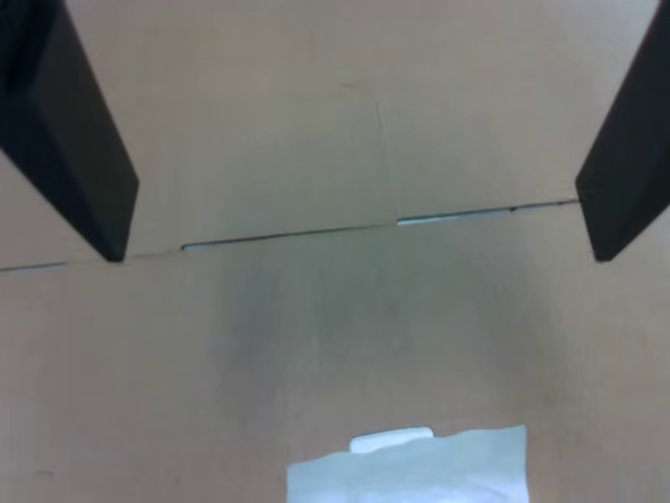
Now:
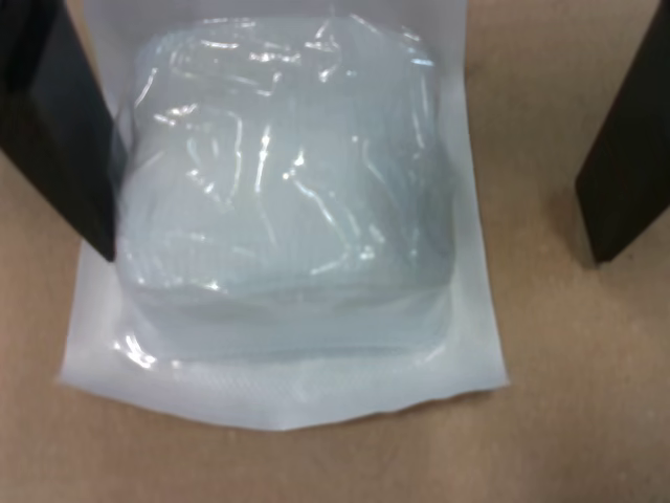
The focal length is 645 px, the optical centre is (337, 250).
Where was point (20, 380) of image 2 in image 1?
out of view
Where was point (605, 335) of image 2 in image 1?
out of view
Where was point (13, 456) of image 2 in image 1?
out of view
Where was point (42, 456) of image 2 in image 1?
out of view
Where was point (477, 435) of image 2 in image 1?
out of view
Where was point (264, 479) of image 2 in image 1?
out of view
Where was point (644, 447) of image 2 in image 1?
out of view
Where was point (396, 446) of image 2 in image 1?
out of view
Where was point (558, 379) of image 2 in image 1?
out of view
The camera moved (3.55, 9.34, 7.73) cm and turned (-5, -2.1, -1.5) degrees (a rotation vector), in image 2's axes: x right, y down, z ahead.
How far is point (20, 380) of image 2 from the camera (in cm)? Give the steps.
Same point in image 1: out of view, so can't triangulate
Estimated depth ≈ 11.2 cm
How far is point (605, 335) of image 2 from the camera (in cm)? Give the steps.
Same point in image 1: out of view, so can't triangulate
Estimated depth ≈ 11.3 cm
